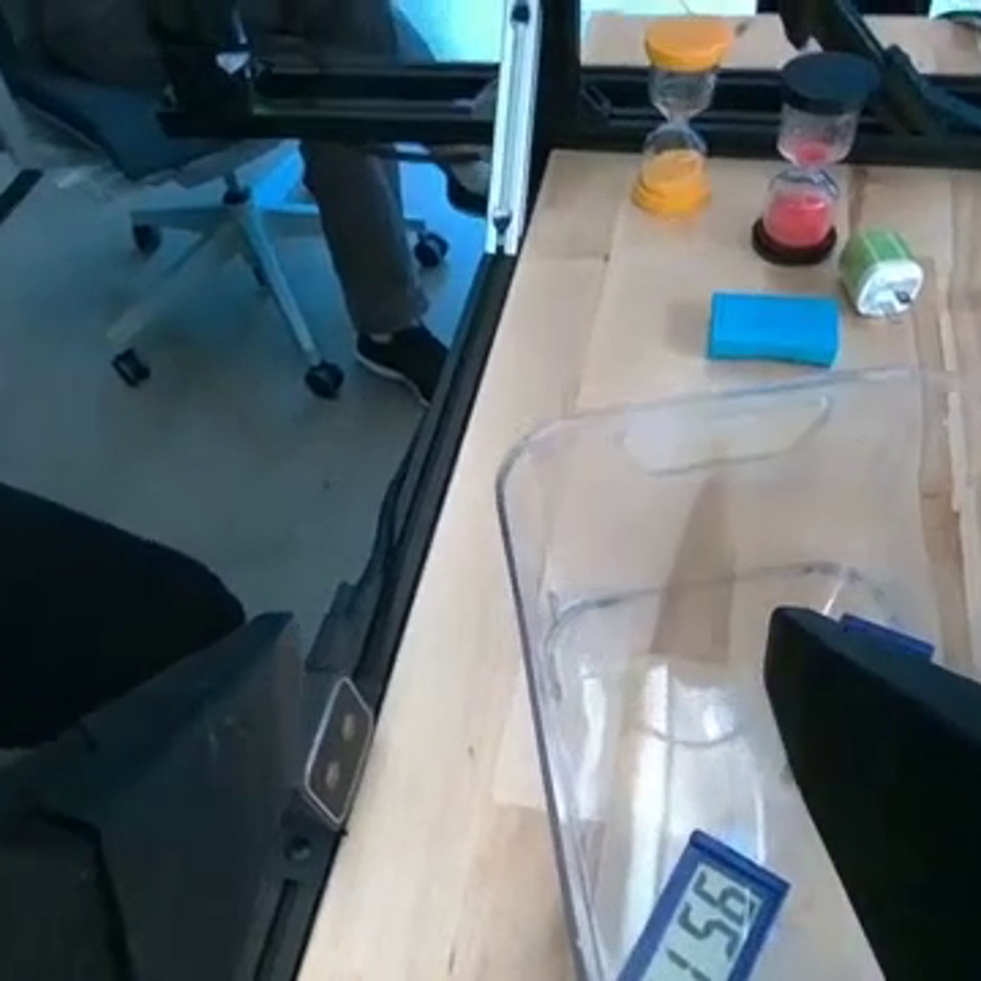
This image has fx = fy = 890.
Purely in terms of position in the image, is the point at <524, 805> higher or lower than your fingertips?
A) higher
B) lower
B
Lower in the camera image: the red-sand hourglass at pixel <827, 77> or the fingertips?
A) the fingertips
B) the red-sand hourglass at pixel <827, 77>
A
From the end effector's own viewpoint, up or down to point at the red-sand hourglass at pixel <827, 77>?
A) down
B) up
B
